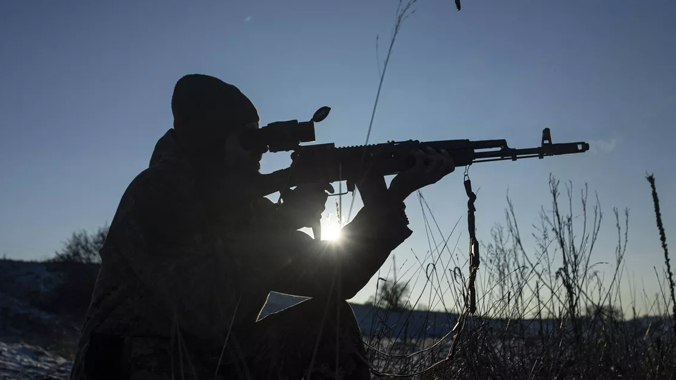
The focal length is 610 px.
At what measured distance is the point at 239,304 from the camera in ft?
7.19

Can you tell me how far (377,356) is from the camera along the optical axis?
3207 millimetres

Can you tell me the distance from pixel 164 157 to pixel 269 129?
1.53ft

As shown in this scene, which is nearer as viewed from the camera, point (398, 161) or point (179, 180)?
point (179, 180)

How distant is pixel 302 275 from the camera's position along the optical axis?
8.65 feet

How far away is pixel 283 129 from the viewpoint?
263 centimetres

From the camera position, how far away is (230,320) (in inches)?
84.4

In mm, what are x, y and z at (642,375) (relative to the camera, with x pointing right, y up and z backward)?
(1645, -1010, -3474)

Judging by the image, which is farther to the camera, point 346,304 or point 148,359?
point 346,304

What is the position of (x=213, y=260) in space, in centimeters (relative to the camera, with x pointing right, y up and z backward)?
(-45, -25, -217)

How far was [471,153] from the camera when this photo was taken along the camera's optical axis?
3.11 m

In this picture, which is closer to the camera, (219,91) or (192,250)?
(192,250)

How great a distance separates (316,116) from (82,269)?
20.1m

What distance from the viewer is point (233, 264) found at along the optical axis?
2.26 meters

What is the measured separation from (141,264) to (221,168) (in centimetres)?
63

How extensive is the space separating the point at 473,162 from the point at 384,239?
849 millimetres

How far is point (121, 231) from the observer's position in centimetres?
215

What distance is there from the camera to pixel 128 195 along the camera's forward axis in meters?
2.19

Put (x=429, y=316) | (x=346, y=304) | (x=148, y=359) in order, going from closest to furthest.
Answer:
(x=148, y=359), (x=346, y=304), (x=429, y=316)

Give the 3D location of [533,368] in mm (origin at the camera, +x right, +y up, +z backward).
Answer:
(867, -799, -2813)

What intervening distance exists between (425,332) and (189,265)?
1.88 m

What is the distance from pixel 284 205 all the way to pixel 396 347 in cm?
161

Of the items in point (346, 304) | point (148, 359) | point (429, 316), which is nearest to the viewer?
point (148, 359)
